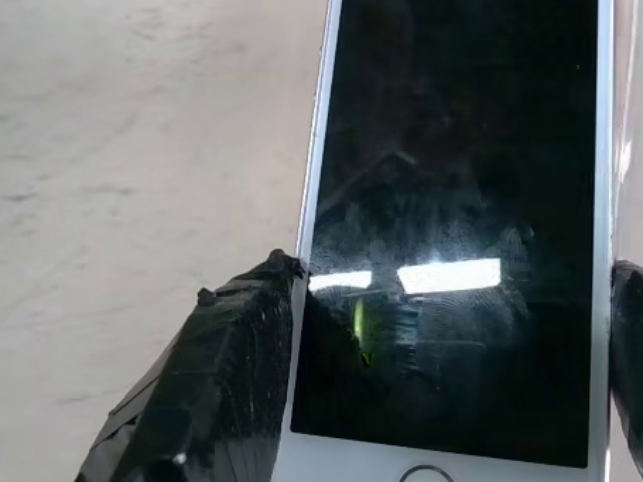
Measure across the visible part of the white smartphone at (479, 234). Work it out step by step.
Real span ≈ 5.5 cm
Endpoints: (299, 229), (611, 238)
Apparent span = sqrt((611 - 299)^2 + (238 - 229)^2) = 312 px
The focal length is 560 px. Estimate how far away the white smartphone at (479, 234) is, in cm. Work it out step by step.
Distance = focal length * real span / apparent span = 560 * 5.5 / 312 = 9.9 cm
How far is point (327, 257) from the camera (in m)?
0.102
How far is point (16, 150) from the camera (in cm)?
12.7
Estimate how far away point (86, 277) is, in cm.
12.3
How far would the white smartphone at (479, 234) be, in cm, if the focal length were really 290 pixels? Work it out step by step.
Distance = focal length * real span / apparent span = 290 * 5.5 / 312 = 5.1 cm
